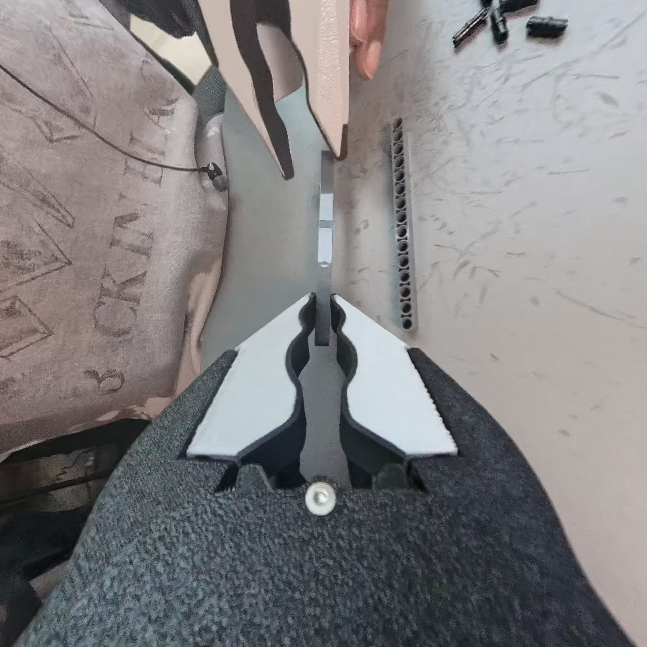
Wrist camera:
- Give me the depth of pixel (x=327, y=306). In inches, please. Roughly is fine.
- It's roughly 6 in from the lens.
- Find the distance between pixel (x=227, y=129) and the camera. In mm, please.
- About 258 mm.
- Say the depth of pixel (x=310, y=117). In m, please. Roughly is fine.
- Close to 0.20 m.
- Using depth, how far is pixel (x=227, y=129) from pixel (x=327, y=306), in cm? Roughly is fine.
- I'd say 23 cm.
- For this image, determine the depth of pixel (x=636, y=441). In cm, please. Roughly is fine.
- 9 cm, roughly.
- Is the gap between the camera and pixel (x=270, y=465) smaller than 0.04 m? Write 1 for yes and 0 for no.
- 0
